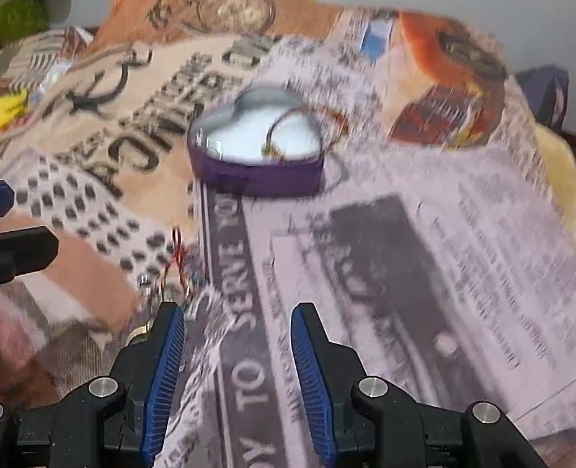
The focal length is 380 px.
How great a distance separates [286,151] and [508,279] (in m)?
0.18

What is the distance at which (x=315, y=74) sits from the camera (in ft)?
1.18

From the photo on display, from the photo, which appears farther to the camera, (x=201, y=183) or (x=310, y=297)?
(x=201, y=183)

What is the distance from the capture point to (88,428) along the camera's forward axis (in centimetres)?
6.1

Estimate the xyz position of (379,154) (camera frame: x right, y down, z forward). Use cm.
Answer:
(7.7, -6.5, 30.8)

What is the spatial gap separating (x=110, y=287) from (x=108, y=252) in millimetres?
27

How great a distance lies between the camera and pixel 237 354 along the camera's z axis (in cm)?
18.1

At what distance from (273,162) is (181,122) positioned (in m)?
0.10

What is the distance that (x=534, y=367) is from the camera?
0.580 feet

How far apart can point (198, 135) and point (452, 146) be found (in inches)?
9.44

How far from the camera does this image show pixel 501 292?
0.22 m

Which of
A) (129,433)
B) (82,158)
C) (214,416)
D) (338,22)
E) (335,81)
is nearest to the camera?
(129,433)

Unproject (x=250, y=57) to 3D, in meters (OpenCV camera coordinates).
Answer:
(-0.036, -0.188, 0.376)

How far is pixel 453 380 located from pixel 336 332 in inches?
2.62

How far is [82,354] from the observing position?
15.6 centimetres

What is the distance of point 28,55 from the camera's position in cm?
83.1

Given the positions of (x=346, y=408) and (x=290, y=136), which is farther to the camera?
(x=290, y=136)

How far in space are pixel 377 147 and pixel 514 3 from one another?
1.35 meters

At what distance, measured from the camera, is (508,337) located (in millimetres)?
191

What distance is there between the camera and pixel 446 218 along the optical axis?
25.7 centimetres

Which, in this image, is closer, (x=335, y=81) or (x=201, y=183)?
(x=201, y=183)

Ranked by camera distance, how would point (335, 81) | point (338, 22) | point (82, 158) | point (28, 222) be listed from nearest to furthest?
point (28, 222)
point (82, 158)
point (335, 81)
point (338, 22)

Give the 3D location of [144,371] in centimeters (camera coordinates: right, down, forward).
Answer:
(-3.4, 3.4, 8.3)
